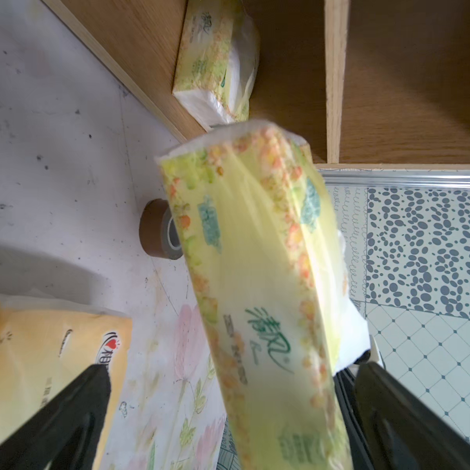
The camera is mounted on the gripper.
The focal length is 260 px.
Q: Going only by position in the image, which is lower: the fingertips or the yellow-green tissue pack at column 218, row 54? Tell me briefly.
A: In the image, the fingertips appear lower than the yellow-green tissue pack at column 218, row 54.
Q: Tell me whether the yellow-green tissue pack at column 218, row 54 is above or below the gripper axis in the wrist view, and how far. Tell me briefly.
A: Roughly 4.4 inches up.
